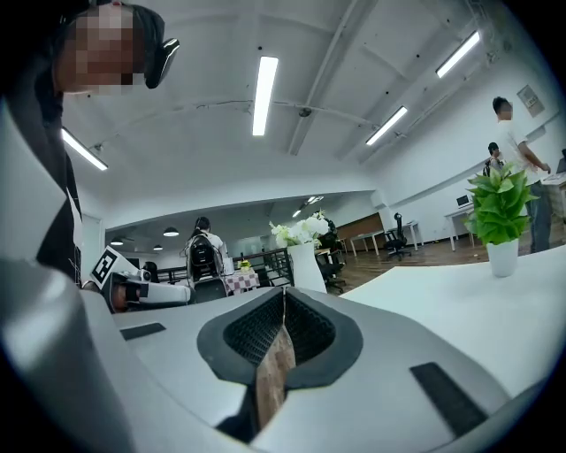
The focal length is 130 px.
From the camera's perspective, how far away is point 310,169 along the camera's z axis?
366.7cm

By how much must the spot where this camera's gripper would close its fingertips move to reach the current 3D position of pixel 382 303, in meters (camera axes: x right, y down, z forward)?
(0.319, 0.202, 0.217)

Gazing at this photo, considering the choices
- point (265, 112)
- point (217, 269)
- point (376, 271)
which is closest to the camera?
point (217, 269)

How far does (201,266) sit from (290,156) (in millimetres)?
3526

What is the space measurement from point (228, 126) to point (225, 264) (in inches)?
112.07

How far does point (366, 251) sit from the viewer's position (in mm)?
5061

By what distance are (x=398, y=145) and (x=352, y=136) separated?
1.451 m

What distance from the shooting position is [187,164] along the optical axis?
2.871 m

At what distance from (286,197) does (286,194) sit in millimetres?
92

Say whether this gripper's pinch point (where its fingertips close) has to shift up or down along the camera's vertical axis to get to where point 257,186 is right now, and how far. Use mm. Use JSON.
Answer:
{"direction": "up", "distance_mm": 966}

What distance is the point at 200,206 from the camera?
282.6 centimetres

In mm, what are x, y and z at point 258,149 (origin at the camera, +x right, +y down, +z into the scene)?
(-674, -2021, 3398)

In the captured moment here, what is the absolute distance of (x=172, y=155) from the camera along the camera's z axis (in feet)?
8.788

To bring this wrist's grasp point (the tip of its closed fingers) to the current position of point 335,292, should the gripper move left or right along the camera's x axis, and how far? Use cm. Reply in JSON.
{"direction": "right", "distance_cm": 93.5}

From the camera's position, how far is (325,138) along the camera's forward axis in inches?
125.18

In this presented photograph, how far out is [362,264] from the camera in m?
3.377

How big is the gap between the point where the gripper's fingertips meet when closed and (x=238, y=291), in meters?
1.686

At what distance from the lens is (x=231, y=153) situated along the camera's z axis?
3.190 metres

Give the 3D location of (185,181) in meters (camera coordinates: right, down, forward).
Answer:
(-2.450, -1.031, 2.833)

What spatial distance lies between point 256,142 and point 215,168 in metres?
1.236

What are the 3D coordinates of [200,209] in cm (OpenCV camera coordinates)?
(-193.9, -32.0, 283.1)

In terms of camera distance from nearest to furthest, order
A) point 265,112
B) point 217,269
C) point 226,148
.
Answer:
point 217,269 < point 265,112 < point 226,148

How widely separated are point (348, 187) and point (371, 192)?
3.988 ft

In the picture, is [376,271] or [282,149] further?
[282,149]

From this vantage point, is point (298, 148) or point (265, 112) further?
point (298, 148)

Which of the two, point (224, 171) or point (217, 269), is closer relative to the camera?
point (217, 269)

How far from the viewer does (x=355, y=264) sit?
3.706 m
